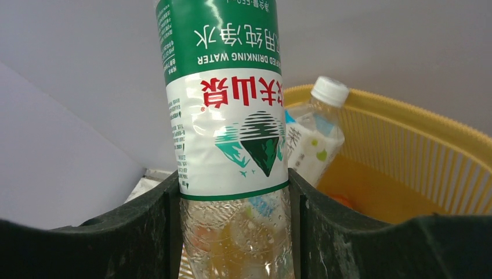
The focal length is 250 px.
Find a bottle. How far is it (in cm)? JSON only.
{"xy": [221, 47], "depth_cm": 10.2}
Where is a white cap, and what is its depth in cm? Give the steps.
Position in the image: (330, 90)
Endpoints: (315, 84), (345, 99)
Size in pixels = √((345 − 315)² + (99 − 84)²) = 34 px
Actual size ≈ 3.0 cm
Depth = focal length × actual size / size in pixels = 250 × 3.0 / 34 = 22.1 cm
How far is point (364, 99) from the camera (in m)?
0.217
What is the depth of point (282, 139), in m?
0.118
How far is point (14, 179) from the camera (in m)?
0.611
